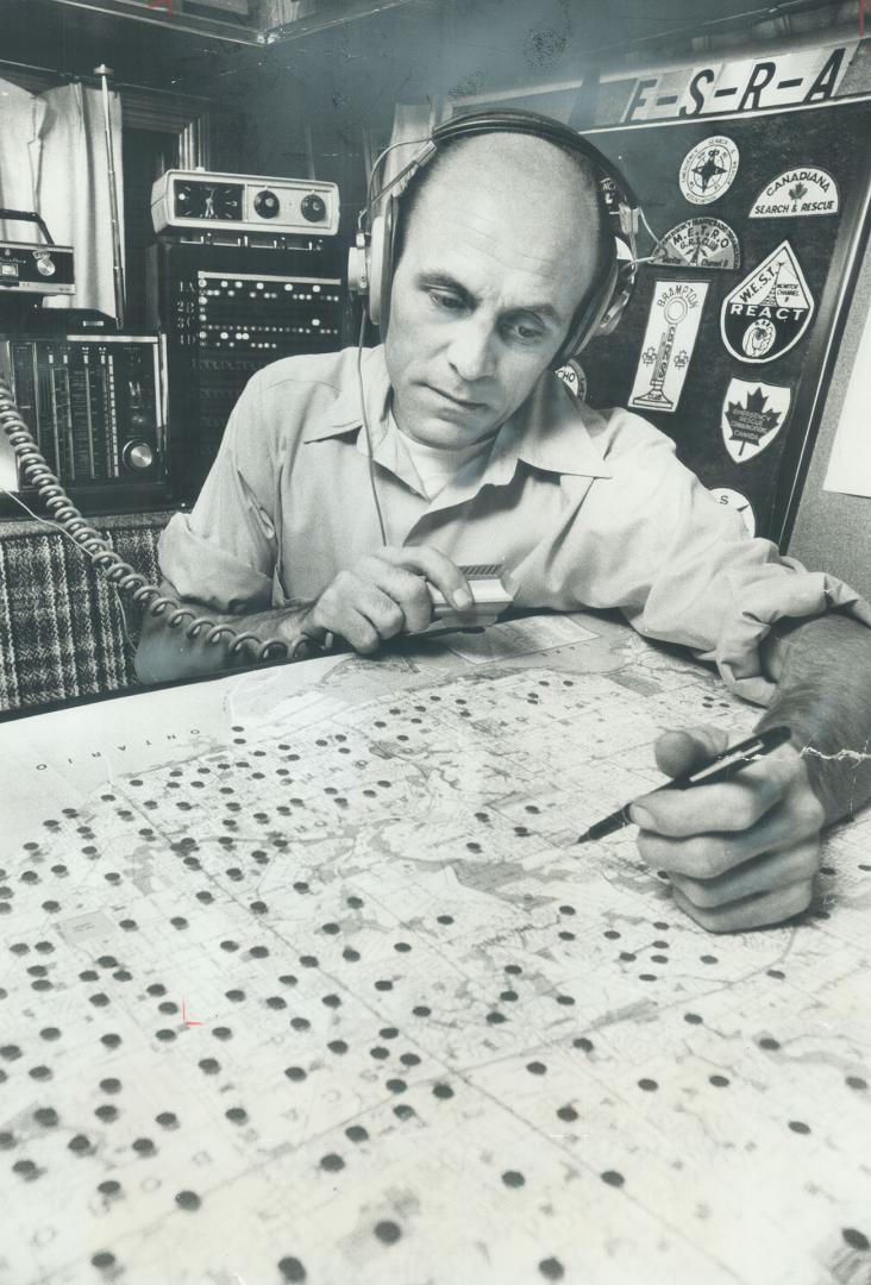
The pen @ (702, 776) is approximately one centimetre in width.
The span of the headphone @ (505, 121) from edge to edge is twenty centimetres.
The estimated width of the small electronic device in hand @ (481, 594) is six centimetres.
